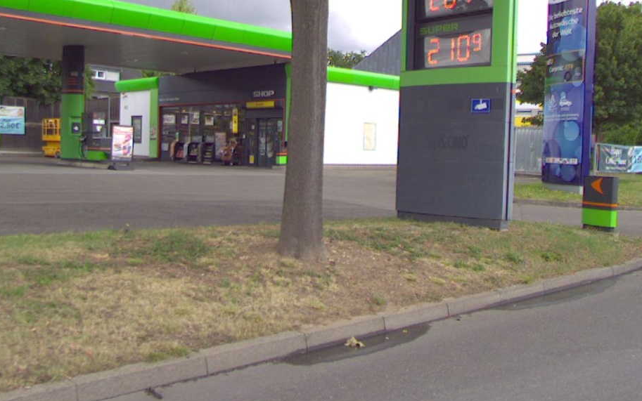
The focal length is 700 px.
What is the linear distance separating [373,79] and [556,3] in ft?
31.8

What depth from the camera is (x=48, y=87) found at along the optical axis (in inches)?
1657

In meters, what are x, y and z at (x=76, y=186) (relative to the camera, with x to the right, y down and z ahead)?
(-5.44, -0.29, 15.10)

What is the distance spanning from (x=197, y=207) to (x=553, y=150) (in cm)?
1539

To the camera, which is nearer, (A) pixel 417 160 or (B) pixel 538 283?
(B) pixel 538 283

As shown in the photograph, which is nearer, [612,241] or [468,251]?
[468,251]

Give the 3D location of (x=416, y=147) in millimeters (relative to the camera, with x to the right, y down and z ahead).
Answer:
(1622, -885, 12134)

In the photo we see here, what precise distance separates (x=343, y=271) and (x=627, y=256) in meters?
5.37

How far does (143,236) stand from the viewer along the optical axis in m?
8.47

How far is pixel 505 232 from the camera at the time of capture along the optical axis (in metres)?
10.5

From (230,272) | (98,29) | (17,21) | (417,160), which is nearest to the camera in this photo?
(230,272)

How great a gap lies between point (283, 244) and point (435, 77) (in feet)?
17.5

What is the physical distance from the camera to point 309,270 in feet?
23.7

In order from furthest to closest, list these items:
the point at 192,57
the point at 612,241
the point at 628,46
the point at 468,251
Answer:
the point at 628,46 > the point at 192,57 > the point at 612,241 > the point at 468,251

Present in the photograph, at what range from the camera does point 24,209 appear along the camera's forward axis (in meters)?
10.9

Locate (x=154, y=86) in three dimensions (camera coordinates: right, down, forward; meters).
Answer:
(-8.88, -5.86, 36.23)

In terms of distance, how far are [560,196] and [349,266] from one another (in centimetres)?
1498

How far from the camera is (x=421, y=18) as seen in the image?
12.5m

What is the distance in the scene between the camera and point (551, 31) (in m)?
24.5

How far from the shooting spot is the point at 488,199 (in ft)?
37.6

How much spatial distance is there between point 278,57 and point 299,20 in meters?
22.3

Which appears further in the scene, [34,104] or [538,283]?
[34,104]

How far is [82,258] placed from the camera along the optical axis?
7.15 metres
